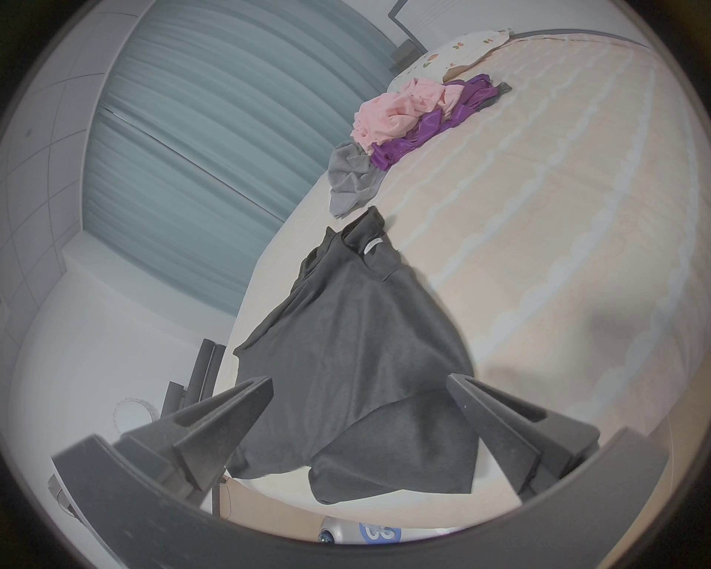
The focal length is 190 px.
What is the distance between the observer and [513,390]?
0.09 metres

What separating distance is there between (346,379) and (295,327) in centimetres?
18.0

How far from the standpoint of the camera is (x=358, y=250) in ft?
0.94

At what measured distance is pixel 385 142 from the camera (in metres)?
0.35

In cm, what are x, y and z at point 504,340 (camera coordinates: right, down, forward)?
(10.1, 3.8, 10.7)

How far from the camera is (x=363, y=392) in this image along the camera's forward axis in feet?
0.55

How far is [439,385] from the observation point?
4.68 inches

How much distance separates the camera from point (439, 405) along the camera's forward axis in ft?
0.36

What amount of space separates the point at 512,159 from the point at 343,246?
0.813 feet

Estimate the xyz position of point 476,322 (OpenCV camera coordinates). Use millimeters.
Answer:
(91, 28, 129)

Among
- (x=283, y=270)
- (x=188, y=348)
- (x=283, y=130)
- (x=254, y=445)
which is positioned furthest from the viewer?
(x=188, y=348)

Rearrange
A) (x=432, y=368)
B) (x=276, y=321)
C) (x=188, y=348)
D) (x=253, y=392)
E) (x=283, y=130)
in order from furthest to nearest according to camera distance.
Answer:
(x=188, y=348) → (x=283, y=130) → (x=276, y=321) → (x=432, y=368) → (x=253, y=392)

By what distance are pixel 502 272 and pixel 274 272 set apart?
29.81 inches

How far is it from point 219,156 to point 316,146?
2.603 feet

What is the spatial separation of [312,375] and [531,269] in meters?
0.26

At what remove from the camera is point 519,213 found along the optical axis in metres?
0.13

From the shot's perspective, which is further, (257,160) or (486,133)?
(257,160)

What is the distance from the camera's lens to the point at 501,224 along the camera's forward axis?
14.3 centimetres

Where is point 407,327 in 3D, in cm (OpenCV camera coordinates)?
(4.8, 3.9, 17.1)

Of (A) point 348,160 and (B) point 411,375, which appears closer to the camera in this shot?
(B) point 411,375

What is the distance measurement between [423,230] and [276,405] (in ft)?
1.11

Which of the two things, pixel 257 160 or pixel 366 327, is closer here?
pixel 366 327

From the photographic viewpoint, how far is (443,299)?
0.525 ft
